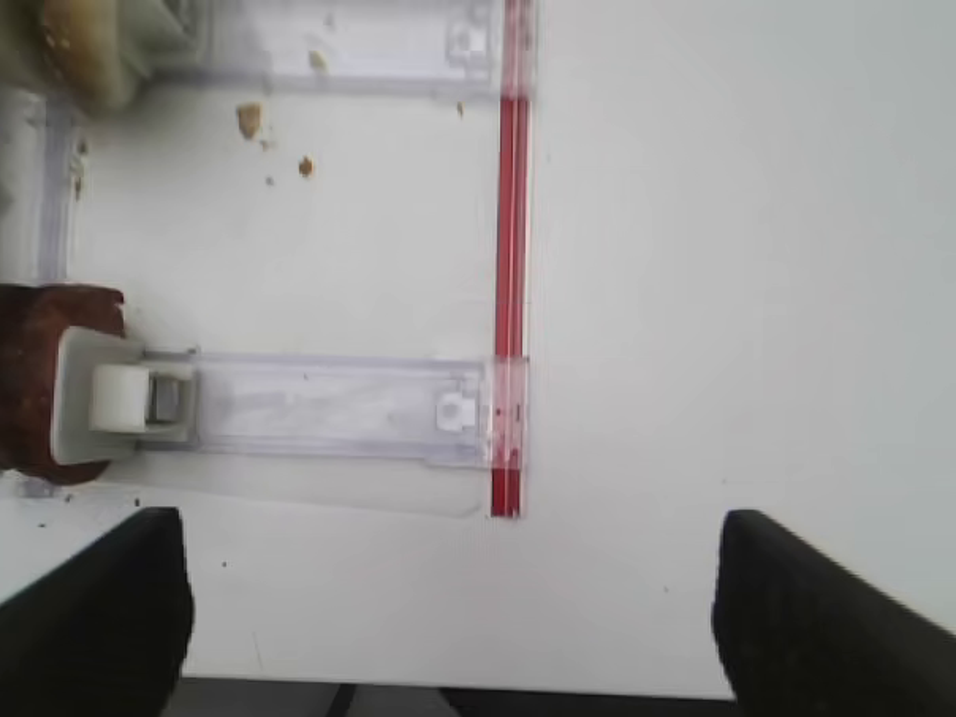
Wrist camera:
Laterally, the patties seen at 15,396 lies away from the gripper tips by 11.9 cm to the left.
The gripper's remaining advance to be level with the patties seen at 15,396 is 9.5 cm.
